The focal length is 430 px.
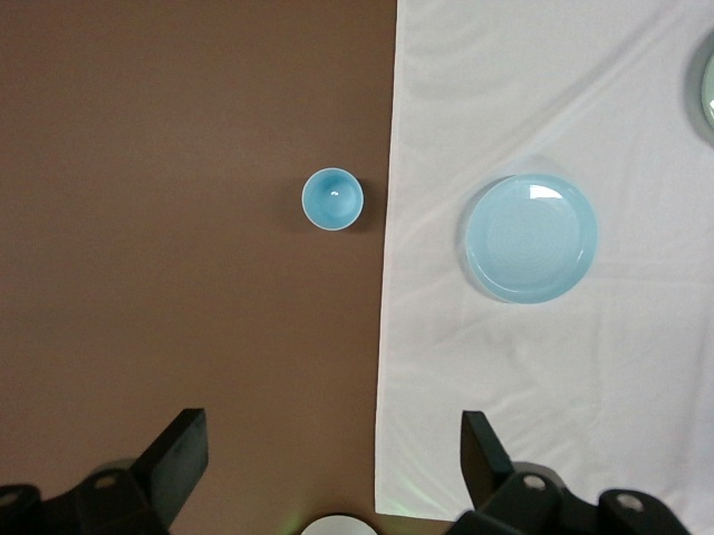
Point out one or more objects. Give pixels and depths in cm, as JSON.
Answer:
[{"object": "blue plate", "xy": [529, 239], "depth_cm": 61.6}, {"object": "cup", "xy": [331, 198], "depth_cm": 60.9}]

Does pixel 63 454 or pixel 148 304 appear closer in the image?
pixel 148 304

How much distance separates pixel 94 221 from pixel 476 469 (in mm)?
681

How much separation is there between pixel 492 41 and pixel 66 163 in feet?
2.057

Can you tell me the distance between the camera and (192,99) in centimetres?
60.4

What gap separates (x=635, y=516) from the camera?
9.0 centimetres

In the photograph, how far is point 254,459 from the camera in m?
0.696

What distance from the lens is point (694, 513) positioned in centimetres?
68.3

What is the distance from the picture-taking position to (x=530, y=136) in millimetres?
596

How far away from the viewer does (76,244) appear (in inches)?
25.37

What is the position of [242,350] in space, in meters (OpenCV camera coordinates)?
(-0.181, 0.120, 0.664)

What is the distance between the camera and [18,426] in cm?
69.9

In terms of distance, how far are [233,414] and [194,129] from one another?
0.435m

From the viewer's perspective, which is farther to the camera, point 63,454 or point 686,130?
point 63,454

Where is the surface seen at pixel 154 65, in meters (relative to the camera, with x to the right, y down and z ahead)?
(-0.287, -0.289, 0.598)

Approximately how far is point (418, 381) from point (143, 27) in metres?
0.642

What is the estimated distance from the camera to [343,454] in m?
0.688

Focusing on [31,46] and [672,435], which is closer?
[31,46]
